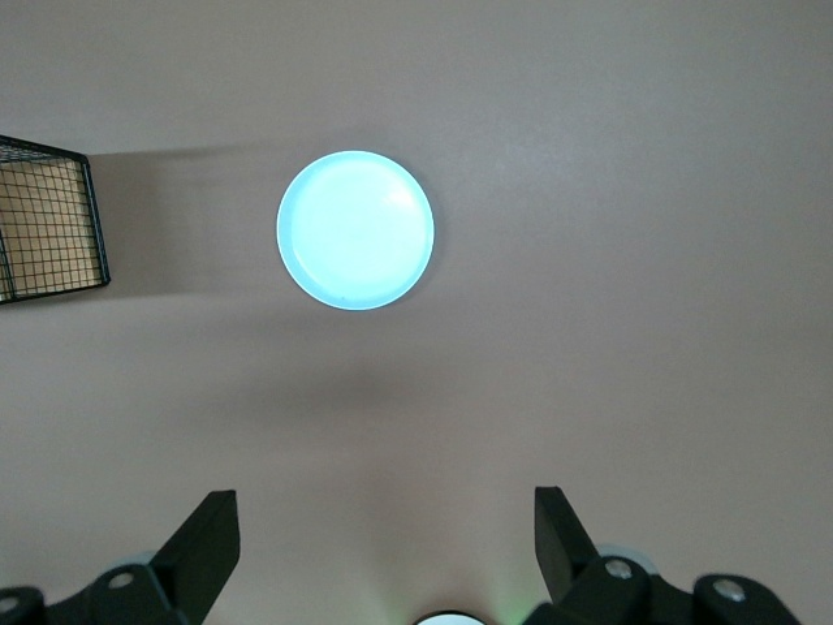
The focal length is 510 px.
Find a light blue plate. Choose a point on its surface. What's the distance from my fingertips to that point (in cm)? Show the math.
Where the fingertips would meet: pixel (386, 498), depth ~ 16.4 cm
Light blue plate: pixel (354, 214), depth ~ 60.3 cm
Ahead = object depth - fingertip depth = 60.3 - 16.4 = 43.9 cm
Right of the fingertips ~ -6.7 cm
Down from the fingertips ~ -18.0 cm
Straight-line distance = sqrt(ahead**2 + right**2 + down**2) = sqrt(43.9**2 + (-6.7)**2 + (-18.0)**2) = 47.9 cm
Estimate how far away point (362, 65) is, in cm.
57.4
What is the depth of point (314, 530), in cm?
68.2
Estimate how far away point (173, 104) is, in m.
0.587
